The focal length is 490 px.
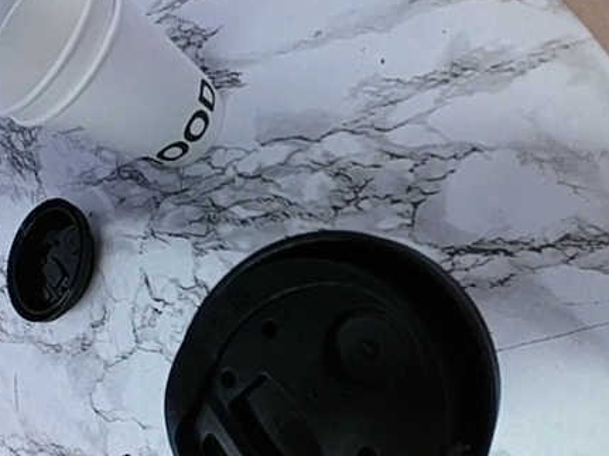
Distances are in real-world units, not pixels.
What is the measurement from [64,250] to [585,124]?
342 mm

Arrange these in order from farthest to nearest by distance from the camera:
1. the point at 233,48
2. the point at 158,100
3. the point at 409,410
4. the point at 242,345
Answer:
1. the point at 233,48
2. the point at 158,100
3. the point at 242,345
4. the point at 409,410

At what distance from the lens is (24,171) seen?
0.382 m

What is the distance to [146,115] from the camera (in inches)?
9.31

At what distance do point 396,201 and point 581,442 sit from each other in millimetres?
144

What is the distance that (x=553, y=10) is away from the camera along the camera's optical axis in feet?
0.729

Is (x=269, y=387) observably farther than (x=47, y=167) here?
No

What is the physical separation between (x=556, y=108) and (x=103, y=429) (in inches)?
12.75

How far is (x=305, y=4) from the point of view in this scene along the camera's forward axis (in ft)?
0.953

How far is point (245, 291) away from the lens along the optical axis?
0.124 metres

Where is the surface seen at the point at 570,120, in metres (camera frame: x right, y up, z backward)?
(0.128, 0.052, -0.208)

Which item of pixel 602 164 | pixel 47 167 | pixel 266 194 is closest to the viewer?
pixel 602 164

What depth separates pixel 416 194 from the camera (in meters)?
0.233

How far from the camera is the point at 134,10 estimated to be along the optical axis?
21.0 centimetres

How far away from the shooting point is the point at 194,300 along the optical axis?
27.2 cm

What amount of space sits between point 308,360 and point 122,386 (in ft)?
0.714

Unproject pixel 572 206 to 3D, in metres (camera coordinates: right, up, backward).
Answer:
(0.123, 0.010, -0.200)

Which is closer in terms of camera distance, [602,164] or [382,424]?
[382,424]

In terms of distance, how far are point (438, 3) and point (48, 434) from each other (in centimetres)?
38.7

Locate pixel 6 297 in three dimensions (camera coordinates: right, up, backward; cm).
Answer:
(-25.1, -5.8, -35.5)

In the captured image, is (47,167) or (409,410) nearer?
(409,410)

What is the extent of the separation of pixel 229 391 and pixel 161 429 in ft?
0.574

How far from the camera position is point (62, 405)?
300 millimetres
